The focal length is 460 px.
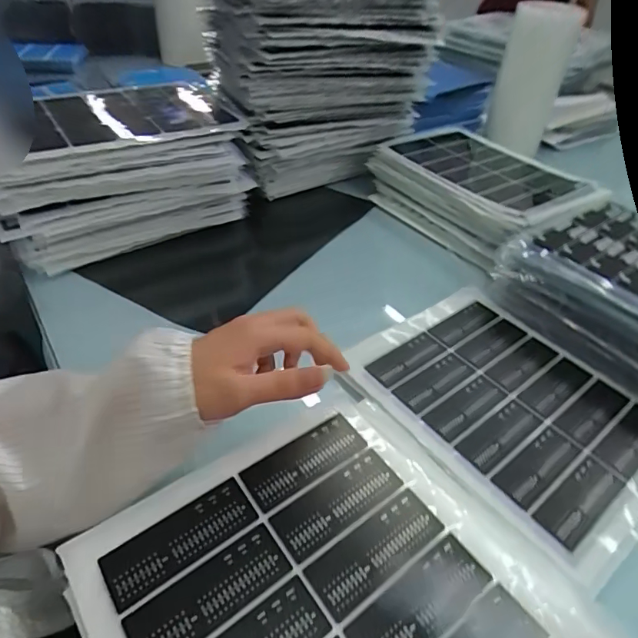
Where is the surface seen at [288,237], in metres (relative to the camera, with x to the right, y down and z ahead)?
(-0.050, -0.135, 0.753)

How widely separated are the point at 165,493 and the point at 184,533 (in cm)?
3.0

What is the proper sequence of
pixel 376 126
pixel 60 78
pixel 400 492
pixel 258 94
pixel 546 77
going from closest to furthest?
pixel 400 492, pixel 258 94, pixel 376 126, pixel 546 77, pixel 60 78

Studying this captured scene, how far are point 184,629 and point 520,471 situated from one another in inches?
11.18

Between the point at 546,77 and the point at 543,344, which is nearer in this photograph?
the point at 543,344

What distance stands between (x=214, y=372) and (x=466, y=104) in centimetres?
80.7

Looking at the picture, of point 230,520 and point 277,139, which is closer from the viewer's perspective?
point 230,520

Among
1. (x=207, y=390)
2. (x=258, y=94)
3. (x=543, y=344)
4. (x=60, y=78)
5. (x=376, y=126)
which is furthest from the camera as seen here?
(x=60, y=78)

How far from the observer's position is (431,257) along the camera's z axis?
29.17 inches

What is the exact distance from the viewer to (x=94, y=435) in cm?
29.2

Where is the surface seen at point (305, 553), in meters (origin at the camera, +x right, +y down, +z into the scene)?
(-0.008, 0.147, 0.288)

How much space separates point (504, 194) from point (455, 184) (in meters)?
0.069

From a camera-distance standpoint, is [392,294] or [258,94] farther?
[392,294]

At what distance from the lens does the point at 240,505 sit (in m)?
0.309

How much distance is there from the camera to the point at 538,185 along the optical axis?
0.660 meters

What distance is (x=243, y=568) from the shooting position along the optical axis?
279 mm

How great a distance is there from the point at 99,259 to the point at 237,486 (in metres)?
0.401

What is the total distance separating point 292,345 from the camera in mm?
330

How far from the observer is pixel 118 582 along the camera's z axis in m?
0.270

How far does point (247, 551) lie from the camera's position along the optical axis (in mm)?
287

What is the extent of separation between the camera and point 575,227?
55.0cm

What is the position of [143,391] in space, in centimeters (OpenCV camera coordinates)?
(-10.9, 4.5, 28.5)

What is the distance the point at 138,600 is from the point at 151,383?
12.4 cm
